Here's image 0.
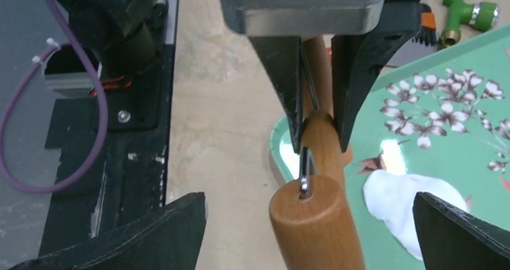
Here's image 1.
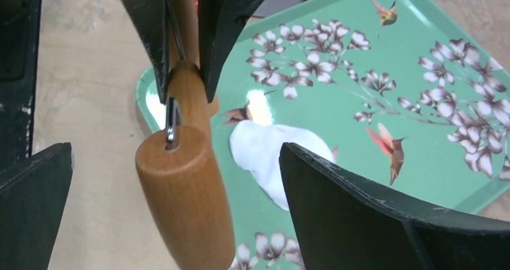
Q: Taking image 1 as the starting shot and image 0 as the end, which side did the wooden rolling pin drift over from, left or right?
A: Left.
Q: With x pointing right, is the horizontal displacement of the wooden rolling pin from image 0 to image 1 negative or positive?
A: Negative.
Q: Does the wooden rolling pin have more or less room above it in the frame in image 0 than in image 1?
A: More.
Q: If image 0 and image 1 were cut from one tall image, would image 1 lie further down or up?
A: Down.
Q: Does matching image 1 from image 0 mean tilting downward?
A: Yes.
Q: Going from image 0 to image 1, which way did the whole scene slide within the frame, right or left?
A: Left.
